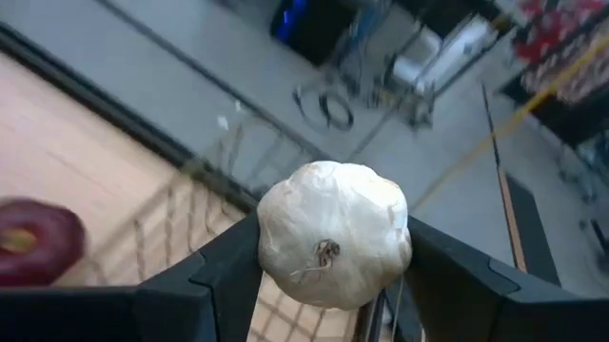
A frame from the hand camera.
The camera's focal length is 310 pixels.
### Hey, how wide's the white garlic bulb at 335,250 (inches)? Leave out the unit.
1.7

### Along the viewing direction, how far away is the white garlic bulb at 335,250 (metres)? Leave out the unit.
0.085

